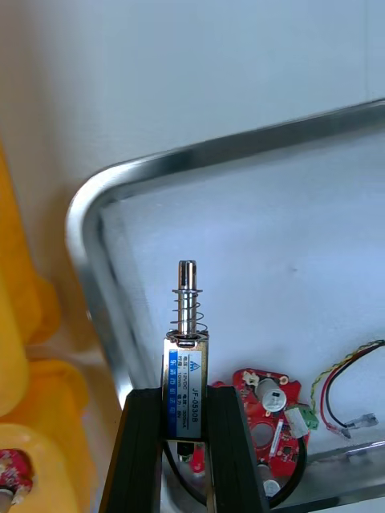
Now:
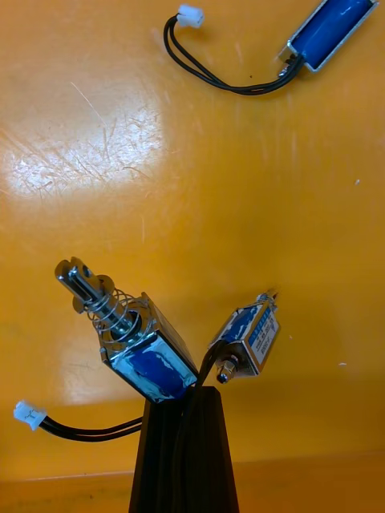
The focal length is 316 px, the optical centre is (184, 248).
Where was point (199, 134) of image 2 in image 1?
out of view
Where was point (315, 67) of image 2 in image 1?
out of view
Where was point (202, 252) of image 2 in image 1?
out of view
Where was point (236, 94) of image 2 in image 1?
out of view
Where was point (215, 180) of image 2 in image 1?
out of view
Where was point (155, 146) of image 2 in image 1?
out of view
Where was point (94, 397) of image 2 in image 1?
out of view
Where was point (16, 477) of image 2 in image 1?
out of view
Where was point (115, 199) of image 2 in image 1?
out of view
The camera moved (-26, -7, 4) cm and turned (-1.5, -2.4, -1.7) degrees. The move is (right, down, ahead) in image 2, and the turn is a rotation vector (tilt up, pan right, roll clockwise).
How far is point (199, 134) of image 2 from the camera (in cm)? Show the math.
Same point in image 1: out of view, so can't triangulate
Estimated depth ~ 13.2 cm
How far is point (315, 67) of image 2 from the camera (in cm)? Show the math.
Same point in image 1: out of view, so can't triangulate
Estimated depth ~ 11.5 cm
